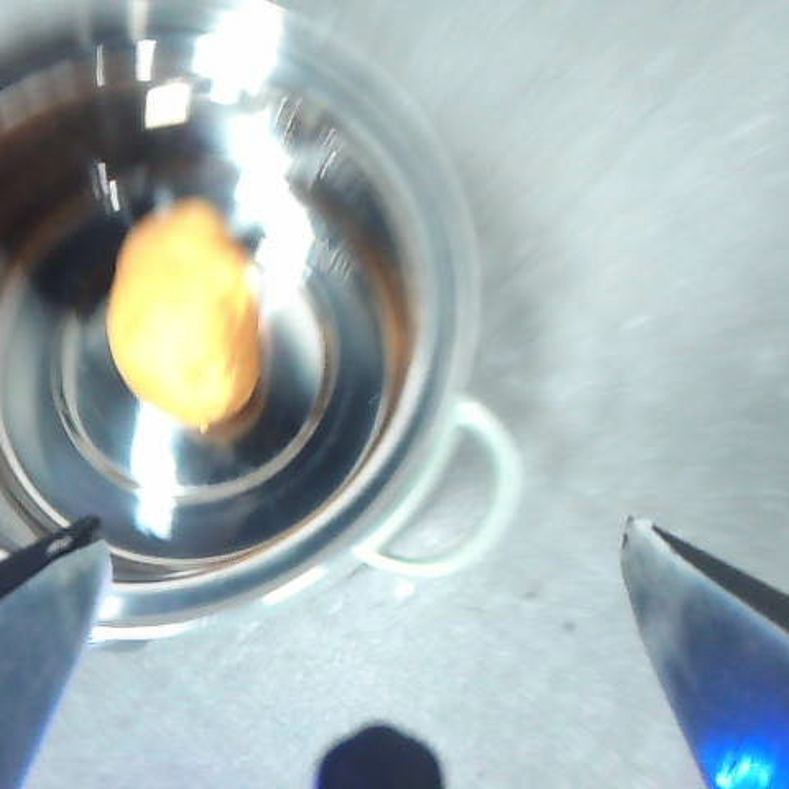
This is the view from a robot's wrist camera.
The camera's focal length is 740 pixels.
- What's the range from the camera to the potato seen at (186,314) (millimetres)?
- About 298 mm.
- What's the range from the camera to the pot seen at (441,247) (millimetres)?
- About 281 mm.
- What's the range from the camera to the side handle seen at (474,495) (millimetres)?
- About 392 mm.
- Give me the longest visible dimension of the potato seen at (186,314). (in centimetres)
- About 9.8 cm.
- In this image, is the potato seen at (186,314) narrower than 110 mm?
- Yes.
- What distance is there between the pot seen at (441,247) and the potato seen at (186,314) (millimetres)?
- About 105 mm.
